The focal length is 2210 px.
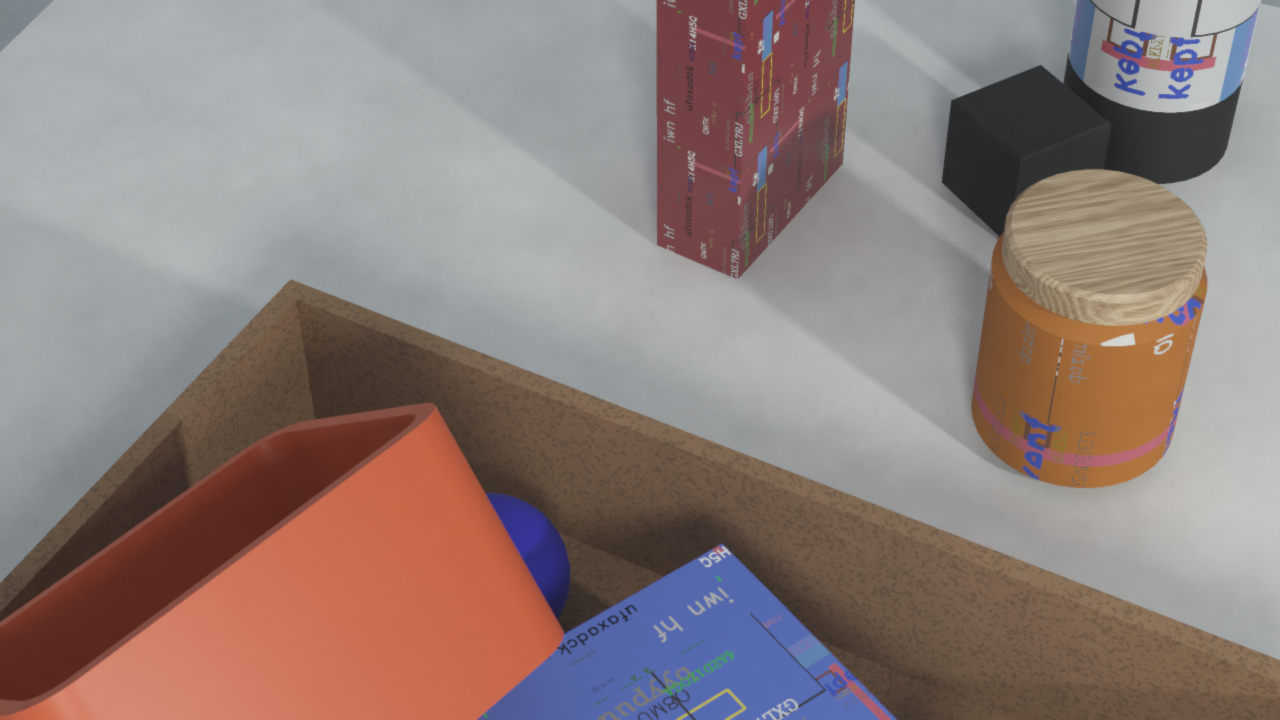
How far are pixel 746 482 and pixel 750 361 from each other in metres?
0.148

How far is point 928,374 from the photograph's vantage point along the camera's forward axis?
2.910 feet

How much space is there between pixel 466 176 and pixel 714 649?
346mm

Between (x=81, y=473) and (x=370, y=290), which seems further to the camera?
(x=370, y=290)

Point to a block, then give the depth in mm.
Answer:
(1018, 141), 915 mm

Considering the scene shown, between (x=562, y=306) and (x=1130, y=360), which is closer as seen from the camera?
(x=1130, y=360)

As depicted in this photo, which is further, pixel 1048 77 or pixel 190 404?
pixel 1048 77

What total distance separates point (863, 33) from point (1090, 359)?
308mm

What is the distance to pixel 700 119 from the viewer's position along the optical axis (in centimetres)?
87.9

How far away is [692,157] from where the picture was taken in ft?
2.939

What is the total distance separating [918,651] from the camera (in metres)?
0.765

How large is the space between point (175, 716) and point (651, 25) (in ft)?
1.820

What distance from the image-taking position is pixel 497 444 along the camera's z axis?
80.8 cm

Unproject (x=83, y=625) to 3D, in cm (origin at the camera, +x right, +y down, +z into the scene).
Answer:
(-16.9, 8.1, 67.1)

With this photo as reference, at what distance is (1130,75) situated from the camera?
0.933m

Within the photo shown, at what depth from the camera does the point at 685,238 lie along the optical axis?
92.9cm

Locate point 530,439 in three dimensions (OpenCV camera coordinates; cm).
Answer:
(-3.9, 2.9, 79.6)

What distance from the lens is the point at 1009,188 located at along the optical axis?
0.922 metres
